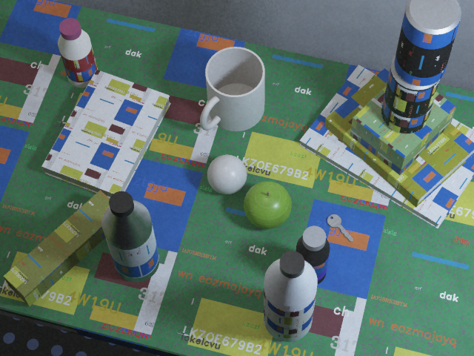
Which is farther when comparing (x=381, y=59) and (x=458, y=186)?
(x=381, y=59)

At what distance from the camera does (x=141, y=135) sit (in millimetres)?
1509

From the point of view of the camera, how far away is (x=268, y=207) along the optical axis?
4.633ft

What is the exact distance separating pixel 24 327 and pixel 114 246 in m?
1.01

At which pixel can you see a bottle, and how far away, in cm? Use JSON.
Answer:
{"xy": [289, 297], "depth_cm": 125.3}

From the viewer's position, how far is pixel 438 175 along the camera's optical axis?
1.45 meters

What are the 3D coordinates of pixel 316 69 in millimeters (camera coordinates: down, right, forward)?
(-167, 122, 1582)

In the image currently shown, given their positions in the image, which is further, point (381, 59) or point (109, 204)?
point (381, 59)

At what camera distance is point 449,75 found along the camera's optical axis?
6.620 ft

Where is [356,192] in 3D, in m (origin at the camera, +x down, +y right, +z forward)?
(0.021, 0.172, 1.485)

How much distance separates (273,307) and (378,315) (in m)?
0.19

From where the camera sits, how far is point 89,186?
1.48 m

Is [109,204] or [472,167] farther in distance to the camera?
[472,167]

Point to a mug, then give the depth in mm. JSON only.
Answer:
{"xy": [235, 80], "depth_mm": 1561}

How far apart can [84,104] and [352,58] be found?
0.71m

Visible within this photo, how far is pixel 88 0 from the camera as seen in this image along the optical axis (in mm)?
2126

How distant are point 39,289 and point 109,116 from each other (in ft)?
0.93

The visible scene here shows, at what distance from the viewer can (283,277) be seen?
1239 mm

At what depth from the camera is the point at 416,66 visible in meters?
1.27
